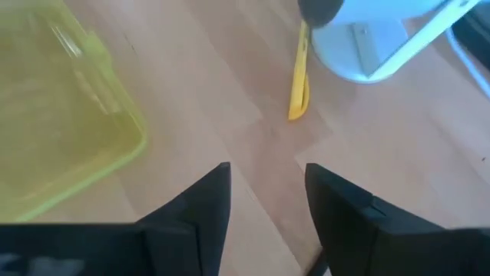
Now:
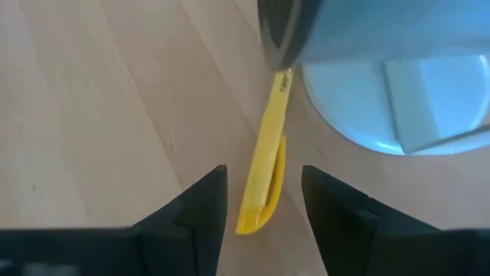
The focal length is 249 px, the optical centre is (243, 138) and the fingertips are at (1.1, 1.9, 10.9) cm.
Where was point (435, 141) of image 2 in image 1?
[380, 64]
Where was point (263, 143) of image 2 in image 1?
[297, 75]
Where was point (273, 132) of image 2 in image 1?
[301, 70]
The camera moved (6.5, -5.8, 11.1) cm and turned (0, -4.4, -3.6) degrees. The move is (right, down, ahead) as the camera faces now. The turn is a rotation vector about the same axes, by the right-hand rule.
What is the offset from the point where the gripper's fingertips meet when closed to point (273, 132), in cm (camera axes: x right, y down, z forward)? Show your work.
Match in image 1: (301, 70)
Lens distortion: small
Without the rotation = (301, 70) rotated by (0, 4.4, 3.6) degrees = (326, 73)
Disparity in y = 73 - 132 = -59 px
Pixels from centre = 73 - 138 = -65 px
Depth = (focal length * move down - pixels from centre * move ahead) / disparity = (249 * (-5.8) - (-65) * 11.1) / (-59) = (-1444.2 - (-721.5)) / (-59) = -722.7 / (-59) = 12.2 cm
Right of the camera = (x - centre x) * depth / focal length = (273 - 243) * 12.2 / 249 = 1.5 cm
Down from the camera = (y - centre y) * depth / focal length = (132 - 138) * 12.2 / 249 = -0.3 cm
From the fingertips = (right, down, depth) - fingertips = (1.5, -0.3, 12.2) - (1.1, 1.9, 10.9) = (0.4, -2.2, 1.3) cm
Between the fingers? no
